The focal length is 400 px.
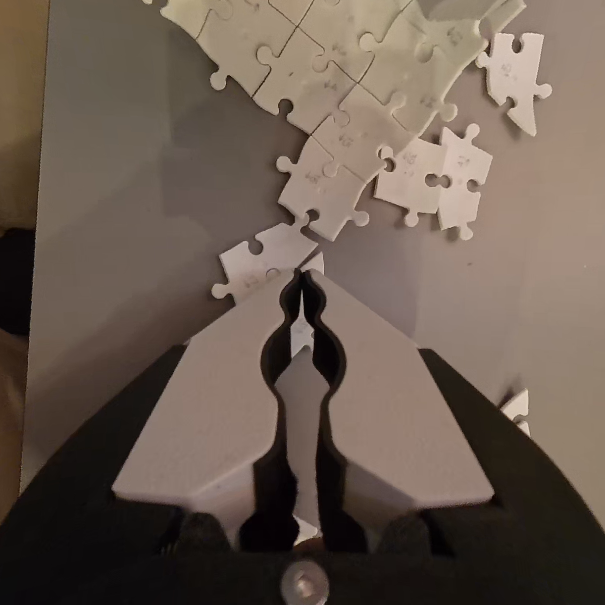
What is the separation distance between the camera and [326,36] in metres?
0.141

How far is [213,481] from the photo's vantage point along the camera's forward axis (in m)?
0.065

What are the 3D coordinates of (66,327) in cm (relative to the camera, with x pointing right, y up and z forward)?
(-8.4, -0.9, 14.2)

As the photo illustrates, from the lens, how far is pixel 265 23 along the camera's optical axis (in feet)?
0.457

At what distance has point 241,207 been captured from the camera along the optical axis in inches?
5.96

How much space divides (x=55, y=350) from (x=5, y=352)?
0.415ft

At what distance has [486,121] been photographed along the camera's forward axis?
0.169 metres

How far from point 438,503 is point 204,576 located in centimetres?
3.7

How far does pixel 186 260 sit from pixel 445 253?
106 millimetres

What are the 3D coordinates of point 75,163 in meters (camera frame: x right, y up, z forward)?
(-0.079, 0.048, 0.139)

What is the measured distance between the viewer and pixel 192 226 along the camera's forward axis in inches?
5.84

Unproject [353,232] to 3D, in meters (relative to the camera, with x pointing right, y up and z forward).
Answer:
(0.021, 0.028, 0.161)

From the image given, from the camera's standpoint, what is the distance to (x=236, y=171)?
0.150m

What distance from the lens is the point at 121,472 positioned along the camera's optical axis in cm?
6.6

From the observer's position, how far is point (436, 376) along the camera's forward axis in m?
0.087
